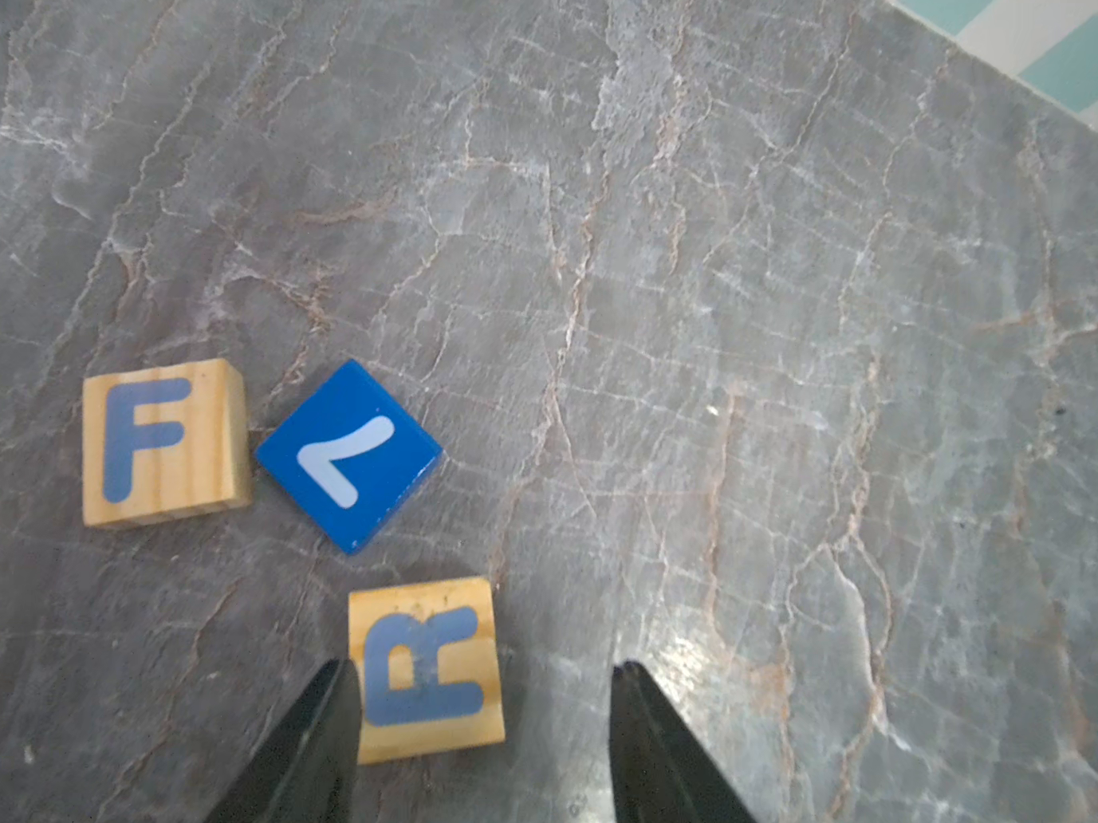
1. Before I do anything, I need to know how wide the blue cube at (348, 453) is. [mm] Just the number.
29
2. Compute the depth of the blue cube at (348, 453) in camera coordinates. [mm] Just the number.
117
3. depth from camera for the block at (423, 629)
[mm] Just the number.
109
